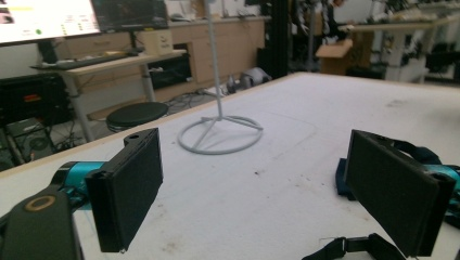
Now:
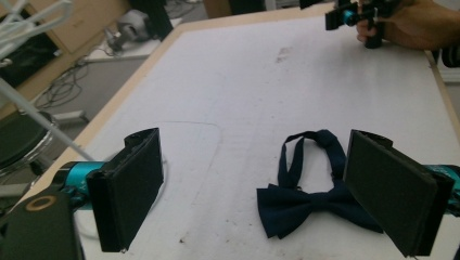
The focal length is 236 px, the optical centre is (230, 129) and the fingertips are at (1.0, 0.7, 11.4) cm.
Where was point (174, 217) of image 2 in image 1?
[255, 159]
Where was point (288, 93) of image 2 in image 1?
[391, 125]
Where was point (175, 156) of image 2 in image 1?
[269, 130]
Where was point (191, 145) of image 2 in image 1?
[286, 129]
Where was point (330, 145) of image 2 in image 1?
[428, 159]
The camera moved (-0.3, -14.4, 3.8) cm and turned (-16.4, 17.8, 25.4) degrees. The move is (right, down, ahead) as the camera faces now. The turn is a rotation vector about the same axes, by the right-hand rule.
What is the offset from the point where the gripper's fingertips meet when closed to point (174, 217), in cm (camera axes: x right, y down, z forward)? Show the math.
Same point in image 1: (255, 159)
Lens distortion: small
Corrected for the turn = (255, 159) rotated by (16.4, -17.8, -25.4) degrees = (178, 95)
Shift in y = 95 - 217 = -122 px
Pixels from centre = 95 - 129 = -34 px
Depth = (focal length × move down - pixels from centre × move ahead) / shift = (236 × (-14.4) - (-34) × 3.8) / (-122) = (-3398.4 - (-129.2)) / (-122) = -3269.2 / (-122) = 26.8 cm
Right of the camera = (x - centre x) × depth / focal length = (174 - 230) × 26.8 / 236 = -6.4 cm
Down from the camera = (y - centre y) × depth / focal length = (217 - 129) × 26.8 / 236 = 10.0 cm
From the fingertips = (right, down, depth) - fingertips = (-6.4, 10.0, 26.8) - (1.0, 0.7, 11.4) = (-7.4, 9.3, 15.4) cm
Is that point where the fingertips would close? no
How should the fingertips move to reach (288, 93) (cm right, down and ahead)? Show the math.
Same point in image 1: (391, 125)
Lens distortion: small
Corrected for the turn = (391, 125) rotated by (16.4, -17.8, -25.4) degrees = (280, 12)
Shift in y = 12 - 93 = -81 px
Pixels from centre = 12 - 129 = -117 px
Depth = (focal length × move down - pixels from centre × move ahead) / shift = (236 × (-14.4) - (-117) × 3.8) / (-81) = (-3398.4 - (-444.6)) / (-81) = -2953.8 / (-81) = 36.5 cm
Right of the camera = (x - centre x) × depth / focal length = (288 - 230) × 36.5 / 236 = 9.0 cm
Down from the camera = (y - centre y) × depth / focal length = (93 - 129) × 36.5 / 236 = -5.6 cm
From the fingertips = (right, down, depth) - fingertips = (9.0, -5.6, 36.5) - (1.0, 0.7, 11.4) = (8.0, -6.3, 25.1) cm
Is that point where the fingertips would close? no
